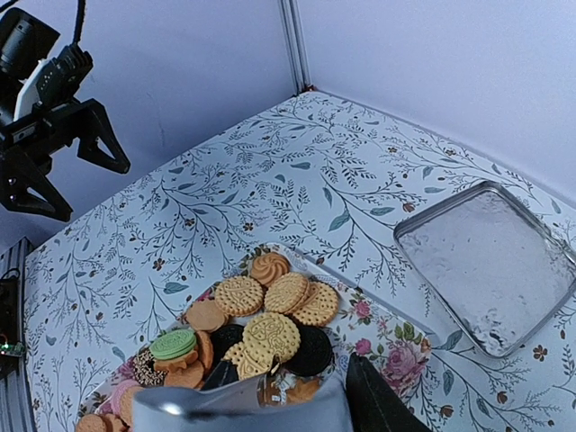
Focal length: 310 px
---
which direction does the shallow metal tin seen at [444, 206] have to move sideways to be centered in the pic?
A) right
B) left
B)
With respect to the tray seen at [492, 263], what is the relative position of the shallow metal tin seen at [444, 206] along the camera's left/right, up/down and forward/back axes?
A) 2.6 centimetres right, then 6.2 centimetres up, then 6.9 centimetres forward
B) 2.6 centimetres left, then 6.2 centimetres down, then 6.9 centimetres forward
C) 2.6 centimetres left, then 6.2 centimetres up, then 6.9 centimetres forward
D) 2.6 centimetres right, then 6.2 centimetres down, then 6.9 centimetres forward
C)
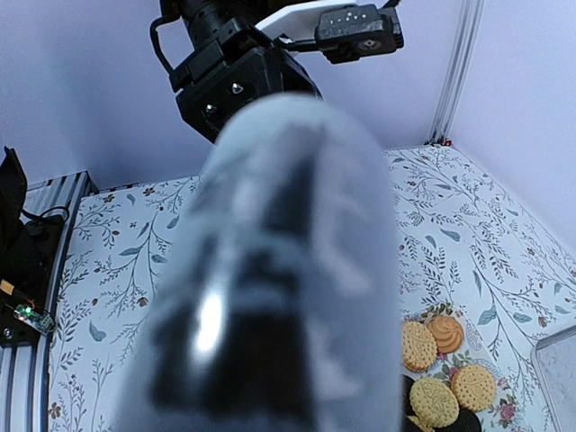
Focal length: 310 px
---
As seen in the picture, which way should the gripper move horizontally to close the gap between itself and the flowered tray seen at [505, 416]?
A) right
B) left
A)
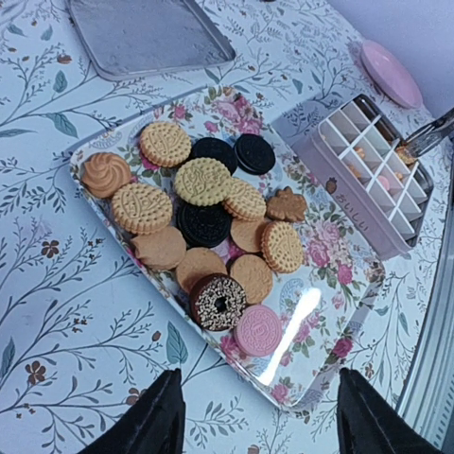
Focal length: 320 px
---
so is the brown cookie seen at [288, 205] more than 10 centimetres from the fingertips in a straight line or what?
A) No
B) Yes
B)
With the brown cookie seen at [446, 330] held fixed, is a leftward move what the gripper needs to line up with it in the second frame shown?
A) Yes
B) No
B)
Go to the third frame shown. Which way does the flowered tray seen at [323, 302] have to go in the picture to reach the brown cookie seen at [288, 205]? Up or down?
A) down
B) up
B)
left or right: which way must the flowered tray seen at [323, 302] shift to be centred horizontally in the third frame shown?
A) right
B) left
B)
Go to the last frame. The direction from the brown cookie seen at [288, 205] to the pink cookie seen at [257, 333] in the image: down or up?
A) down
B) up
A)
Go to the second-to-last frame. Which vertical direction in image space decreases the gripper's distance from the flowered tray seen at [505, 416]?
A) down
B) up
A)
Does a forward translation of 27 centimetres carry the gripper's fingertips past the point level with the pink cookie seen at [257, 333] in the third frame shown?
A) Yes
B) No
A)
